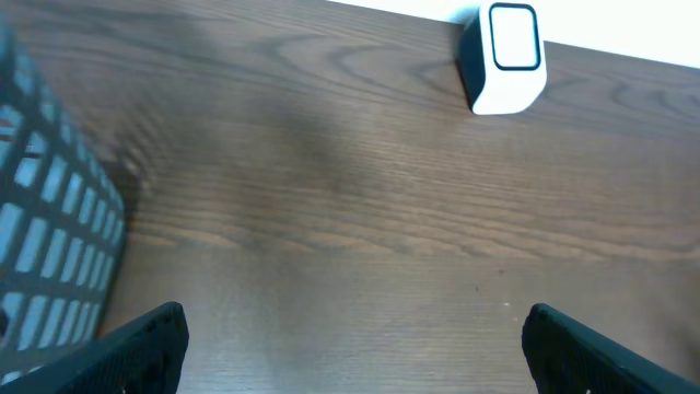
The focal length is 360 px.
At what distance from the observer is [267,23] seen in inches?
17.97

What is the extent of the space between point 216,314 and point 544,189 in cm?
42.1

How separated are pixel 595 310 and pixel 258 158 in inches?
17.16

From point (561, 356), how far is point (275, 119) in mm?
383

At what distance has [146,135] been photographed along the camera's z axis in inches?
14.64

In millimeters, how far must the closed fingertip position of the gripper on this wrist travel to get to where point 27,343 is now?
190

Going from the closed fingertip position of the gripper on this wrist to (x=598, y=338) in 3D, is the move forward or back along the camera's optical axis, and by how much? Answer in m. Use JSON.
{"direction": "back", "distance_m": 0.025}

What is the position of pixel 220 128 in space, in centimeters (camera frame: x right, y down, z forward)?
(-14.7, -7.6, 39.3)

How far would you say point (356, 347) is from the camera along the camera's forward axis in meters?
0.35

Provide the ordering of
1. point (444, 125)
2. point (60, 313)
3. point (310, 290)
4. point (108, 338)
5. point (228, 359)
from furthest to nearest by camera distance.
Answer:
point (444, 125) → point (310, 290) → point (228, 359) → point (60, 313) → point (108, 338)

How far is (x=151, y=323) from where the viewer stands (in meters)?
0.08

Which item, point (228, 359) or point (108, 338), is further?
point (228, 359)

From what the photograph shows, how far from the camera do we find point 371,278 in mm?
375

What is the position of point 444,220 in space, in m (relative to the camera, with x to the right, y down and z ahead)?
(0.108, 0.027, 0.418)

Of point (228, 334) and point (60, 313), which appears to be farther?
point (228, 334)

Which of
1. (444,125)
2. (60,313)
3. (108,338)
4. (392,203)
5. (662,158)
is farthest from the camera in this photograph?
(662,158)

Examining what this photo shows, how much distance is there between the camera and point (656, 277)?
46.1 centimetres

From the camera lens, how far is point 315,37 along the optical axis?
466 mm

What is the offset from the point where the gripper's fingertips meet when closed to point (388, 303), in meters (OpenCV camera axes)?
(0.039, 0.077, 0.275)

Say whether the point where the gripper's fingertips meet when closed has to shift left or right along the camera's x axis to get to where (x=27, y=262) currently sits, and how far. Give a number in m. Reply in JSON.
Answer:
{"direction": "left", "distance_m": 0.156}

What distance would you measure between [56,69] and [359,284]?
39.3 cm

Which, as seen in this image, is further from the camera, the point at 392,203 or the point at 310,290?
the point at 392,203

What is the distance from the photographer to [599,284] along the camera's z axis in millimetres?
437

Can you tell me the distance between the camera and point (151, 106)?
0.38 metres

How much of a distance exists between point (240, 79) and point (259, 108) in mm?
46

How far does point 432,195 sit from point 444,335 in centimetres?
15.7

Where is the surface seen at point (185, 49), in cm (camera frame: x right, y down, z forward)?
(-19.8, -17.4, 41.7)
